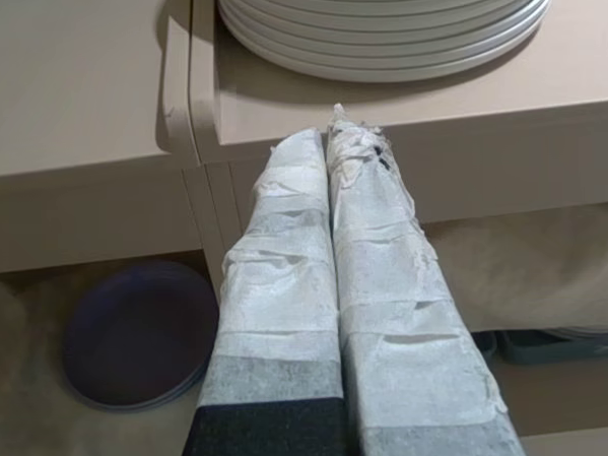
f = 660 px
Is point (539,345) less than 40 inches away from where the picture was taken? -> Yes
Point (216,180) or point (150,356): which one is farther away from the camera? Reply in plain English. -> Comparing point (216,180) with point (150,356), the object at greater depth is point (150,356).
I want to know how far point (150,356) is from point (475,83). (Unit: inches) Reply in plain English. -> Measured point to point, point (150,356) and point (475,83) are 20.0 inches apart.
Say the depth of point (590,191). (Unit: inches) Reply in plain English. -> The camera sees point (590,191) at a depth of 17.4 inches.
